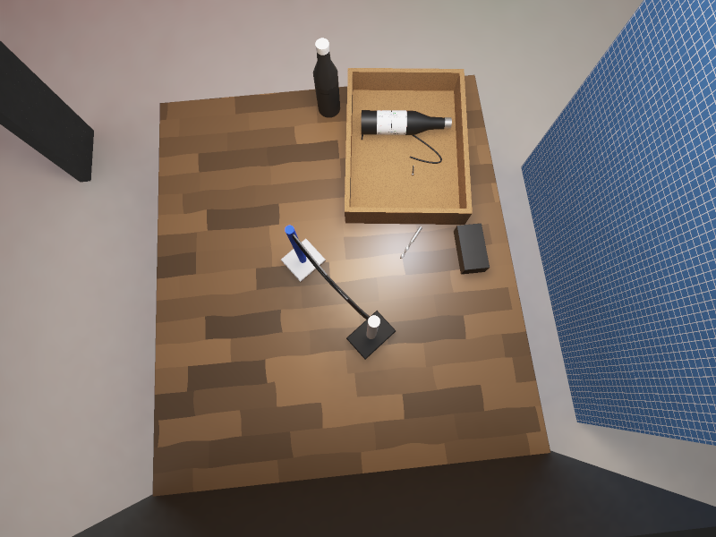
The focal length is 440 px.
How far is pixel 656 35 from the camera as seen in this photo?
1.003 meters

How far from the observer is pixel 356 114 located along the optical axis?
1.176m

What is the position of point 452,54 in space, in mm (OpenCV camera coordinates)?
(425, -965, 1965)

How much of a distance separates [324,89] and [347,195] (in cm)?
27.1

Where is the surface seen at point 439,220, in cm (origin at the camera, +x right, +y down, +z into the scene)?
(20.1, -11.8, 107.1)

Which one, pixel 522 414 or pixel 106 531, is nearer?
pixel 106 531

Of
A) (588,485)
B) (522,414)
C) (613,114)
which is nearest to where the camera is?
(588,485)

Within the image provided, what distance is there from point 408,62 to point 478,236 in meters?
1.247

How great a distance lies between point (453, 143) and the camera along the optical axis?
115.2 cm

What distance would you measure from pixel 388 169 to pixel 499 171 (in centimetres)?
86.2

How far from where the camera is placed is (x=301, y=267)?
3.457 ft

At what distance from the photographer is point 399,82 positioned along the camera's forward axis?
1.165m

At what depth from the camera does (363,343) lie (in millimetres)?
1006

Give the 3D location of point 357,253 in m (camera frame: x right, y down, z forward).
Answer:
(-0.001, -0.036, 1.078)

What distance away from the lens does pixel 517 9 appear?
2.027 metres

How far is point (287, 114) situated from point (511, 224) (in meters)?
1.017

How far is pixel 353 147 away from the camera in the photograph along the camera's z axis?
1.151 metres

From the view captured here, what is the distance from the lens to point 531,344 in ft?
5.344

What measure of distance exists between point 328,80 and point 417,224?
406 millimetres

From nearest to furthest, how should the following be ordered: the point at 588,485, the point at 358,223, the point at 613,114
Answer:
1. the point at 588,485
2. the point at 358,223
3. the point at 613,114

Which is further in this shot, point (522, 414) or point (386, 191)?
point (386, 191)

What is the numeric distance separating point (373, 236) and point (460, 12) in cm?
151.7
